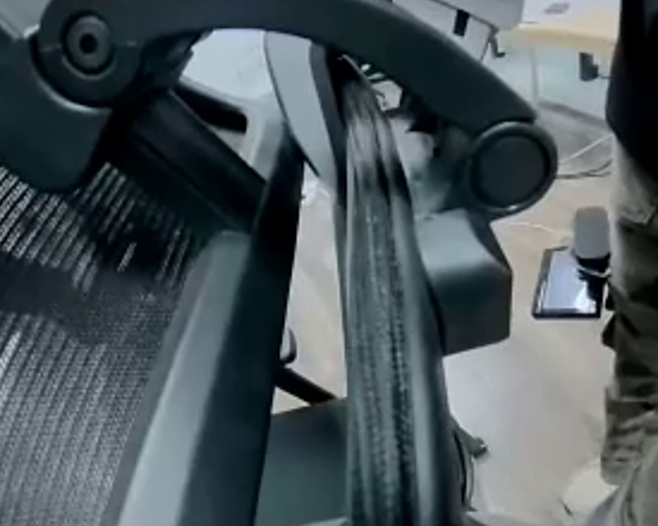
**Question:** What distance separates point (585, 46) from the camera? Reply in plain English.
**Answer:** About 95.9 cm from the camera.

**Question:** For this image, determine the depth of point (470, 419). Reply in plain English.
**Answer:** 98.6 cm, roughly.

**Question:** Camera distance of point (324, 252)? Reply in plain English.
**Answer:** About 188.0 cm.

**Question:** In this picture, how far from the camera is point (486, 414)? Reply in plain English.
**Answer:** Roughly 97.5 cm from the viewpoint.

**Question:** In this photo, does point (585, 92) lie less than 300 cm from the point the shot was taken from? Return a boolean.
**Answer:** true

